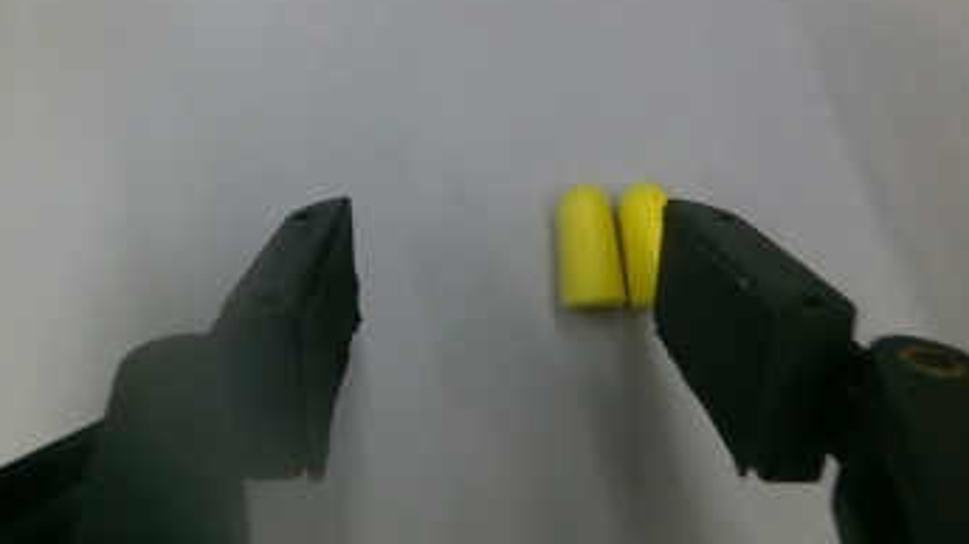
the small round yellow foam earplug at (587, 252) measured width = 1 cm.
